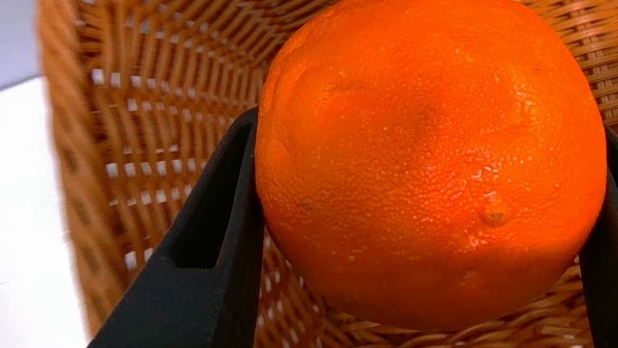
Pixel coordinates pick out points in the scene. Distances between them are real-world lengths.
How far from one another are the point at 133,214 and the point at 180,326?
79 millimetres

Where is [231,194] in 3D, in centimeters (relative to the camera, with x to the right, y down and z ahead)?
(-1.5, 0.4, 9.9)

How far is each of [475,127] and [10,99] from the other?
26.8 centimetres

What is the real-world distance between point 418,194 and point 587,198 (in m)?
0.031

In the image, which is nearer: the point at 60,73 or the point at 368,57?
the point at 368,57

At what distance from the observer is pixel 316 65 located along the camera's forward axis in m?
0.077

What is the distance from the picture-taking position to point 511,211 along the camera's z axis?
2.73 inches

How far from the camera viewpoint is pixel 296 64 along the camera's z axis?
0.269 feet

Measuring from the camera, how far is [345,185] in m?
0.072

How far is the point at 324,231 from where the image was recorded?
0.253ft

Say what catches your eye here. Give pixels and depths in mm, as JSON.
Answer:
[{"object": "tan basket", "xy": [93, 198], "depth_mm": 137}, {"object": "orange", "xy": [430, 153], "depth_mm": 69}]

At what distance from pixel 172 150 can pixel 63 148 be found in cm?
3.1

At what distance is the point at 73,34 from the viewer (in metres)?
0.140

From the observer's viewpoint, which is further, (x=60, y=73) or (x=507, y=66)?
(x=60, y=73)

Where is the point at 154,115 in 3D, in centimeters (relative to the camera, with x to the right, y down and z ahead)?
(-4.7, -1.9, 15.6)

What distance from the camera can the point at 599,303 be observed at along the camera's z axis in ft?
0.278

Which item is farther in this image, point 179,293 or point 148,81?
point 148,81

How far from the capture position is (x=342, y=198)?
0.073 meters
